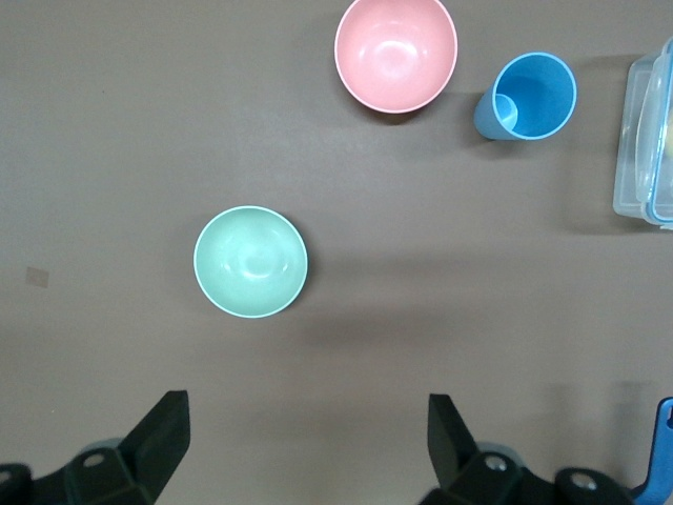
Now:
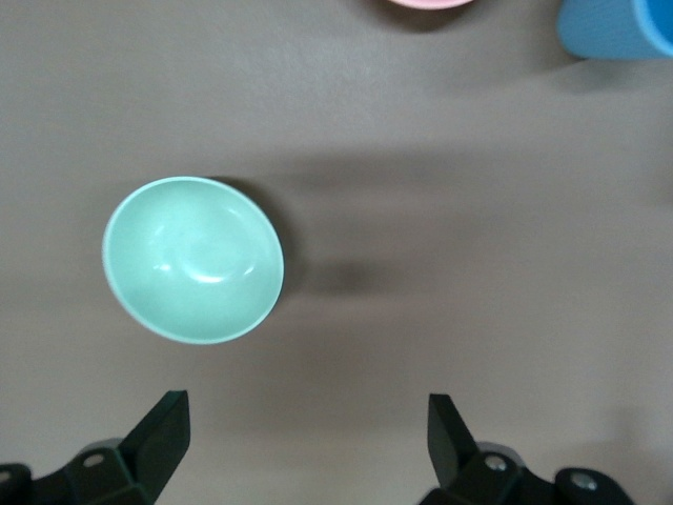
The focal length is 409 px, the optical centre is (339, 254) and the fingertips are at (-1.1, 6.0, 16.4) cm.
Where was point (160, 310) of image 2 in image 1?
[224, 295]
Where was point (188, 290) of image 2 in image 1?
[243, 283]
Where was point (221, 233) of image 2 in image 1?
[266, 246]
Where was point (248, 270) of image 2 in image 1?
[283, 269]
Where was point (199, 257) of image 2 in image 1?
[250, 261]
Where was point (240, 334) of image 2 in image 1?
[276, 311]
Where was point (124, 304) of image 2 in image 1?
[202, 290]
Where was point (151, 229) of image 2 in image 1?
[222, 242]
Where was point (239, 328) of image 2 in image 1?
[276, 307]
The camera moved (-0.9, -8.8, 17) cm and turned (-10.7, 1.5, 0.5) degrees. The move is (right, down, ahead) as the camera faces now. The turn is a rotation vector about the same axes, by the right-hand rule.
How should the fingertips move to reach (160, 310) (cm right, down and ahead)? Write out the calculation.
Match in image 1: (224, 295)
Lens distortion: small
With the camera's turn undone = (224, 295) rotated by (10.7, -1.5, -0.5) degrees = (213, 219)
Parallax in y = 219 - 310 = -91 px
Pixels from centre = 219 - 254 = -35 px
Depth = (focal length * move down - pixels from centre * move ahead) / parallax = (409 * (-8.8) - (-35) * 17) / (-91) = (-3599.2 - (-595)) / (-91) = -3004.2 / (-91) = 33.0 cm
Right of the camera ~ -14.6 cm
Down from the camera ~ 4.6 cm
Offset = (right, down, depth) - fingertips = (-14.6, 4.6, 33.0) - (-1.1, 6.0, 16.4) = (-13.5, -1.4, 16.6) cm
Would the fingertips close on that exact spot? no
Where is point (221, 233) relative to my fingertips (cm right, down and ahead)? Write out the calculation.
Match in image 1: (266, 246)
Lens distortion: small
With the camera's turn undone = (266, 246) rotated by (10.7, -1.5, -0.5) degrees = (253, 169)
Parallax in y = 169 - 233 = -64 px
Pixels from centre = 169 - 254 = -85 px
Depth = (focal length * move down - pixels from centre * move ahead) / parallax = (409 * (-8.8) - (-85) * 17) / (-64) = (-3599.2 - (-1445)) / (-64) = -2154.2 / (-64) = 33.7 cm
Right of the camera = (x - centre x) * depth / focal length = (221 - 339) * 33.7 / 409 = -9.7 cm
Down from the camera = (y - centre y) * depth / focal length = (233 - 254) * 33.7 / 409 = -1.7 cm
Offset = (right, down, depth) - fingertips = (-9.7, -1.7, 33.7) - (-1.1, 6.0, 16.4) = (-8.6, -7.7, 17.3) cm
Would the fingertips close on that exact spot? no
